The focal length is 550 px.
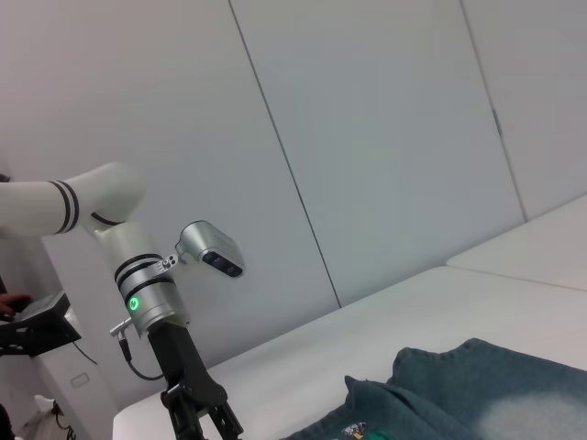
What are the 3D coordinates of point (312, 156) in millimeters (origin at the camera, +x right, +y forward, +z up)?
(23, 929, 109)

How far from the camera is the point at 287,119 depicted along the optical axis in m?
0.912

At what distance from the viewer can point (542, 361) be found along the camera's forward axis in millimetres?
542

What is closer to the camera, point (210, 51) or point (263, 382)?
point (263, 382)

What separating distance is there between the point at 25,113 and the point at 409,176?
619mm

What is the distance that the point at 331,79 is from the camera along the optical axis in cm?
92.4

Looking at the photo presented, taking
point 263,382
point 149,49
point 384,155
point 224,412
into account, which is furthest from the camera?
point 384,155

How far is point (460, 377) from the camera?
22.75 inches

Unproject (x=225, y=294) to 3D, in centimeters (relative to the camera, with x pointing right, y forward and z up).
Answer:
(-12.1, 91.7, -12.2)

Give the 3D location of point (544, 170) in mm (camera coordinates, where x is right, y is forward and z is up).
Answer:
(458, 1044, 95)

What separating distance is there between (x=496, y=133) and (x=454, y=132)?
8.4cm

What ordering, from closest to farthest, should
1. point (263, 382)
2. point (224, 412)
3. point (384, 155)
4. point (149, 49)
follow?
point (224, 412)
point (263, 382)
point (149, 49)
point (384, 155)

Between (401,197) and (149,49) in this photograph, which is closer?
(149,49)

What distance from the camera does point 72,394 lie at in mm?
1100

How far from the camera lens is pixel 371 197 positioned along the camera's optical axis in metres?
0.964

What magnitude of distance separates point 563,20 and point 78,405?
3.851ft

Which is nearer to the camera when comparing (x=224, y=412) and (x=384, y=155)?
(x=224, y=412)

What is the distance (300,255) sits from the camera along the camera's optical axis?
0.942m

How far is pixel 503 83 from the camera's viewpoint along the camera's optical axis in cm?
100.5

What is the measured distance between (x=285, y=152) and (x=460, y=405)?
51.2 cm

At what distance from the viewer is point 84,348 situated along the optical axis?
109.3 centimetres

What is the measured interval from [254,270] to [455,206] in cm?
38.2

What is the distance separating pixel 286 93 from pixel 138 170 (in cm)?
26.7
